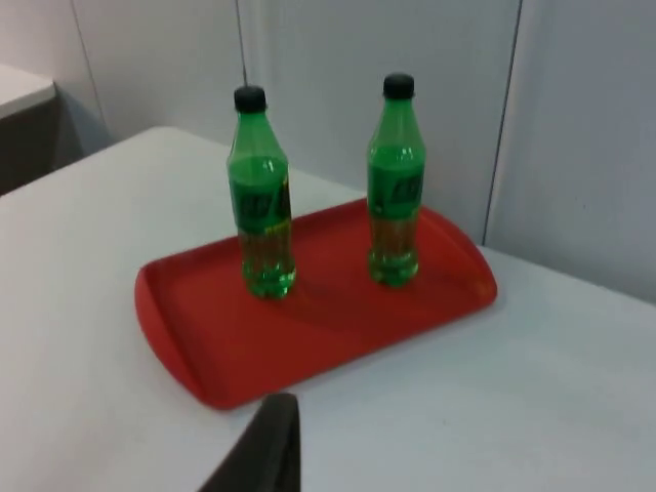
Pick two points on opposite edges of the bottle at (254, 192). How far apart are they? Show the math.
Real size ≈ 5.8 cm
Edges: (230, 194), (288, 190)
Size in pixels = √((288 - 230)² + (194 - 190)²) = 58 px
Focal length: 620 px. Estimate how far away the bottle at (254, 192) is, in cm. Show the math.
Depth = focal length · real size / size in pixels = 620 · 5.8 / 58 = 62.0 cm
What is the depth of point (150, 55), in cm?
101.5
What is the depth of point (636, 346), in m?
0.633
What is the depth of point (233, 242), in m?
0.774
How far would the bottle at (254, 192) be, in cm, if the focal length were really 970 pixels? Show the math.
Depth = focal length · real size / size in pixels = 970 · 5.8 / 58 = 97.0 cm
